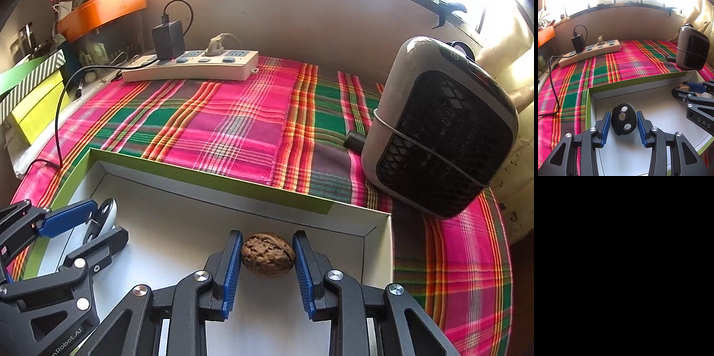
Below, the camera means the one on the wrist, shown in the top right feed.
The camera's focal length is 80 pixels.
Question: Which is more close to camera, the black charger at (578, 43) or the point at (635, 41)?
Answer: The black charger at (578, 43).

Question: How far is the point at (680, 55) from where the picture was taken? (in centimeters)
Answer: 17.8 centimeters.

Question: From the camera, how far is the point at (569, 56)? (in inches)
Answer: 9.6 inches.

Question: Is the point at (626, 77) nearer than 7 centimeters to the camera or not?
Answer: No.

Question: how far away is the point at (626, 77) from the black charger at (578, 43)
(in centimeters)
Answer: 22.6 centimeters.

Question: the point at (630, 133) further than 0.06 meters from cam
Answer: Yes.

